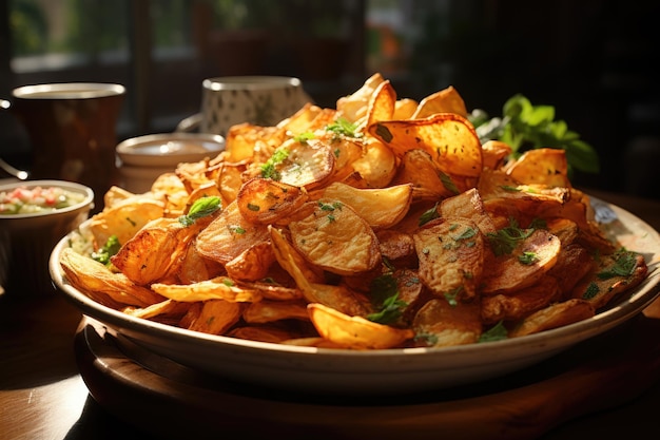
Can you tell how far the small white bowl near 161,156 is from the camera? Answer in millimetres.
865 mm.
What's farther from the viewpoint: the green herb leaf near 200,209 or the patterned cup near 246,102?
The patterned cup.
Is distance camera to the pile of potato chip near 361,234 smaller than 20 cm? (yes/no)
No.
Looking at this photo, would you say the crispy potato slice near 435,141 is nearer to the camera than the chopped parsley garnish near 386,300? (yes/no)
No.
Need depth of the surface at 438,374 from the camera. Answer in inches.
21.3 in.
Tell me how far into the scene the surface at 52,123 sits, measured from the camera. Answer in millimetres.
867 mm.
